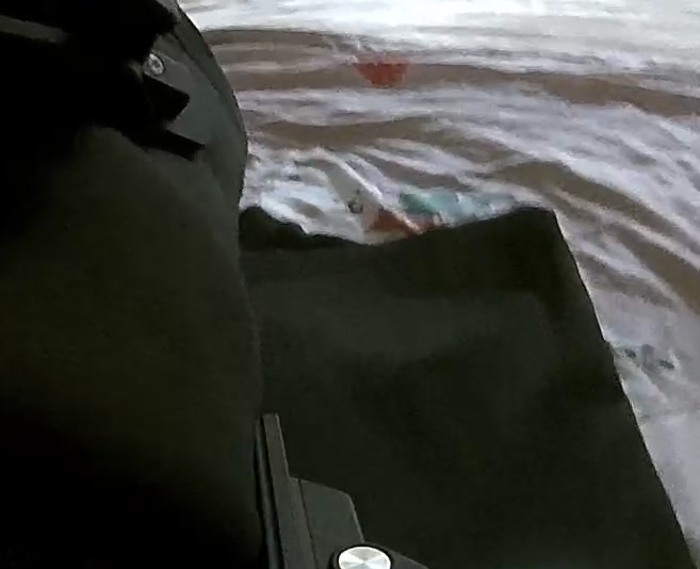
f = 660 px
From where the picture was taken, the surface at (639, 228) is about 13.1 in away.
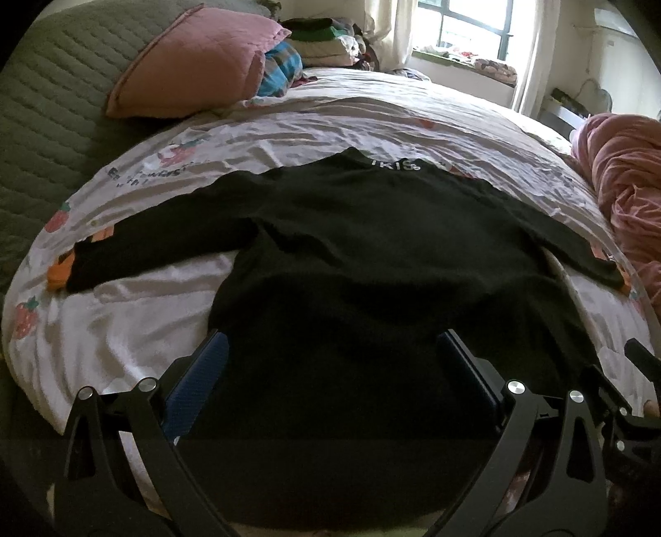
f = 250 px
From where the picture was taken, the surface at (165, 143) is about 17.8 in away.
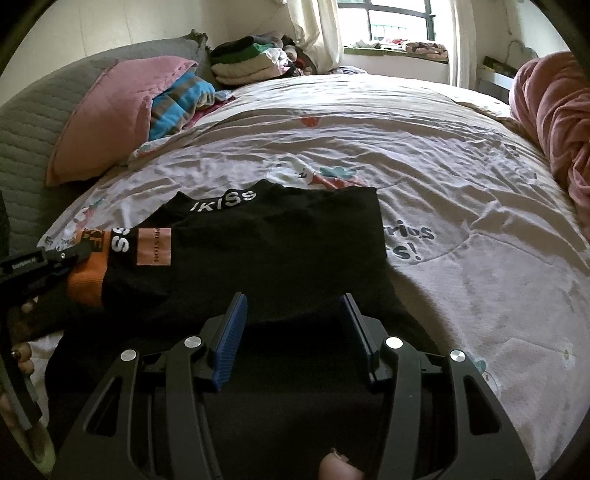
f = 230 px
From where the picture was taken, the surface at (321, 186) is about 11.6 in away.
